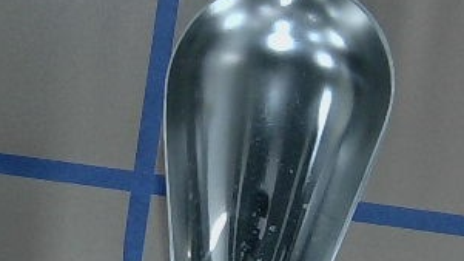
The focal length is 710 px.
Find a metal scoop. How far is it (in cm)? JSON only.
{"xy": [279, 82], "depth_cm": 30.0}
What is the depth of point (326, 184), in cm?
30.9
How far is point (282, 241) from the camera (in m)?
0.32
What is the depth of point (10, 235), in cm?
34.4
